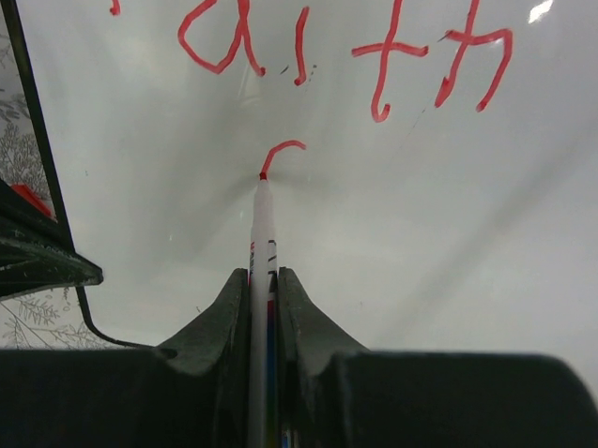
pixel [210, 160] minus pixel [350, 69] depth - 0.03 meters
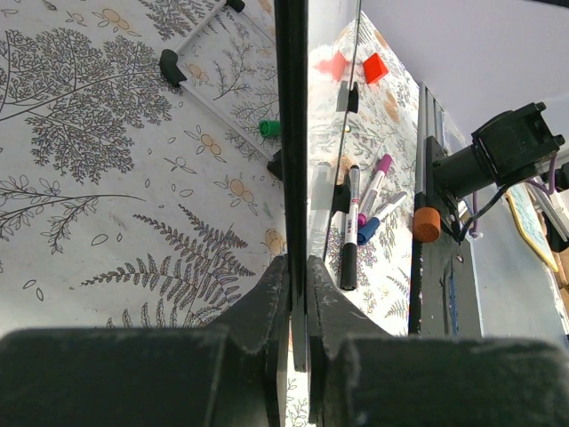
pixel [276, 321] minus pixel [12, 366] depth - 0.05 meters
